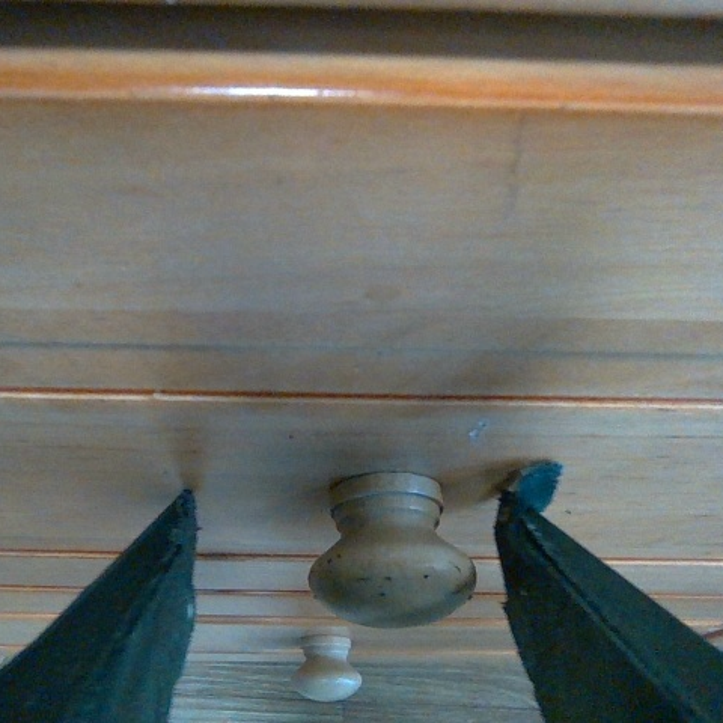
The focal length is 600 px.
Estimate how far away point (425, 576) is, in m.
0.084
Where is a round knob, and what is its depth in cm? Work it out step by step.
Position in the image: (392, 573)
Edge pixels: (392, 473), (392, 627)
Apparent size = 627 - 473 = 154 px
Actual size ≈ 2.3 cm
Distance from the camera = focal length × actual size / apparent size = 600 × 2.3 / 154 = 9.0 cm
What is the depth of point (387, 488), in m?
0.091
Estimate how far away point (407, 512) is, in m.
0.090
